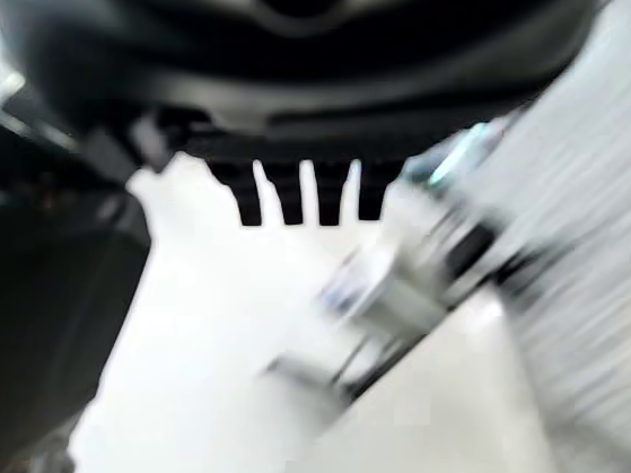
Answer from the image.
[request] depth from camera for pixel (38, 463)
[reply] About 76 millimetres from the camera.
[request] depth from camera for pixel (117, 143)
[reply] About 63 millimetres from the camera.
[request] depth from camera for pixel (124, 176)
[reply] About 66 millimetres from the camera.
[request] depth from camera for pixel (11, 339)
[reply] About 59 millimetres from the camera.
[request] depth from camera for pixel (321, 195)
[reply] About 110 millimetres from the camera.
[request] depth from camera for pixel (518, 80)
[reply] About 61 millimetres from the camera.
